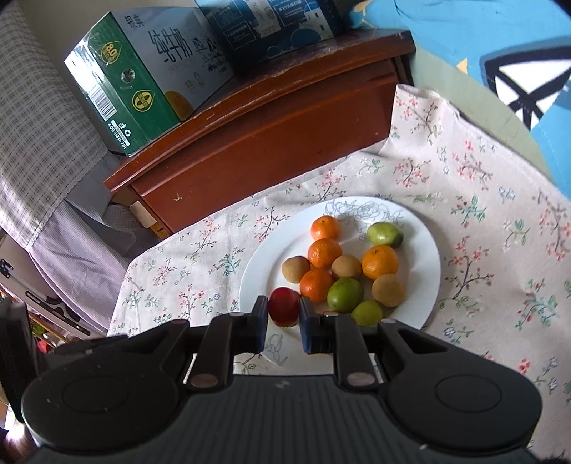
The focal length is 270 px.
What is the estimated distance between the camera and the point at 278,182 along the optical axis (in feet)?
1.284

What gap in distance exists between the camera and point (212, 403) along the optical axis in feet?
0.155

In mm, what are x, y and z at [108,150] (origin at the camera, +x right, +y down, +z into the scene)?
(-508, -263, 624)

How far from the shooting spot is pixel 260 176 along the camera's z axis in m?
0.381

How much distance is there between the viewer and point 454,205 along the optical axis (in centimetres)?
23.7

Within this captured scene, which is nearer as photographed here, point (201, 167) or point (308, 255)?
point (308, 255)

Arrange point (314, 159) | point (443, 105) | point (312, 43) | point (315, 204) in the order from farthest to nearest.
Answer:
point (312, 43) > point (314, 159) > point (315, 204) > point (443, 105)

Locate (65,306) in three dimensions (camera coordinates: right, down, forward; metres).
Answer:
(-0.718, 0.218, 0.641)

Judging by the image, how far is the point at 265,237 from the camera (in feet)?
1.144

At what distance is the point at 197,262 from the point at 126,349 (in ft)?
1.046

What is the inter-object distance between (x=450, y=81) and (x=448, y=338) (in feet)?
0.807

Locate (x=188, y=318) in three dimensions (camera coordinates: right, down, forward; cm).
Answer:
(-11.9, 9.9, 31.4)

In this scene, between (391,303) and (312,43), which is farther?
(312,43)

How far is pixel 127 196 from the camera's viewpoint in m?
0.580

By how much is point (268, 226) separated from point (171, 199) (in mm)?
171

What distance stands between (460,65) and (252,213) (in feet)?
1.049

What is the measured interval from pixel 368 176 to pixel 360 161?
0.028 m

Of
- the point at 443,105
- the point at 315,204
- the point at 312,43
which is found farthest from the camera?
the point at 312,43

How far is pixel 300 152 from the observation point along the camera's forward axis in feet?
1.169

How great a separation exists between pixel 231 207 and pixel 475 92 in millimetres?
363

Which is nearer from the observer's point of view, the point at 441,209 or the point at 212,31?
the point at 441,209

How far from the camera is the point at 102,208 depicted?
51.5 cm

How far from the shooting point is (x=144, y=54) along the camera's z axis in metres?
0.239
